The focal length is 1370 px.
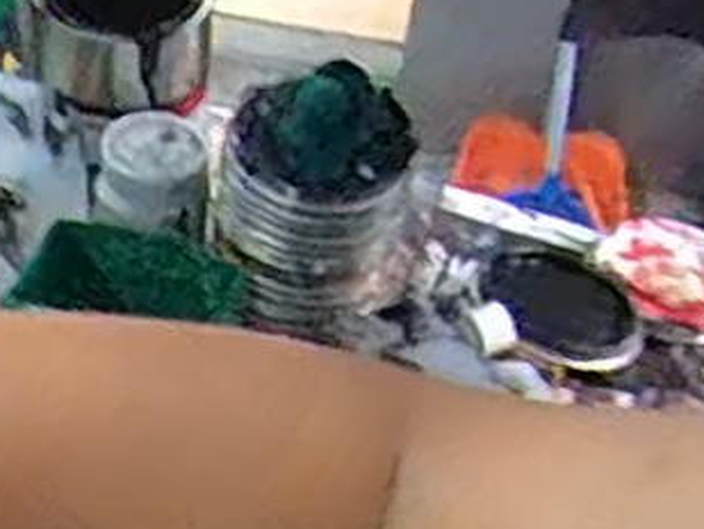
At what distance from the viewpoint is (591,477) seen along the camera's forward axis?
360 mm

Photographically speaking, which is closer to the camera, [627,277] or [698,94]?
[627,277]

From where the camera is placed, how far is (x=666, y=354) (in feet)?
2.884

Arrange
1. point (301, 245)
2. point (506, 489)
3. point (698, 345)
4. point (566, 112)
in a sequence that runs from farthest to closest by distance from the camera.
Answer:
point (566, 112)
point (698, 345)
point (301, 245)
point (506, 489)

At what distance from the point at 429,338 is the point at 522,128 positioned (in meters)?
1.770

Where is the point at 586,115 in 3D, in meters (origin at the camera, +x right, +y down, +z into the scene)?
(0.407, -0.260, 2.433)

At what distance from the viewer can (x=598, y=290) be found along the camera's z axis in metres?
0.852

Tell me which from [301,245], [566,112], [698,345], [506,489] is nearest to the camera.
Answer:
[506,489]

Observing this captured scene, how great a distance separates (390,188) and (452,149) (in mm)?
1753

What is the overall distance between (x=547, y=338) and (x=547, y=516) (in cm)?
45.4

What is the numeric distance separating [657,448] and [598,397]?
0.473m

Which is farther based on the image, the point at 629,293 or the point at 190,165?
the point at 629,293

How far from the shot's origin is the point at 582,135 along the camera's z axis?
2494 mm

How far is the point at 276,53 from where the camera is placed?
246.2 centimetres

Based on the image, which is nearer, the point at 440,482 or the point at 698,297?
the point at 440,482

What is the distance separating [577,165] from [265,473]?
2.236m

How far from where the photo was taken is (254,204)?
2.409 ft

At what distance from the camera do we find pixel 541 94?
2382mm

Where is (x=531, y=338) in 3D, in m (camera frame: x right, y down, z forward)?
(0.103, 0.043, 0.800)

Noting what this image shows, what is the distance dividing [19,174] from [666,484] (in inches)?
13.82

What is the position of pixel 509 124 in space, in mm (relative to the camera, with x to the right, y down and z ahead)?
(274, -246, 2436)

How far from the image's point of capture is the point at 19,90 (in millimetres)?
606

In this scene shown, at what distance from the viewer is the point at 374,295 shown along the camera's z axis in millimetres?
780
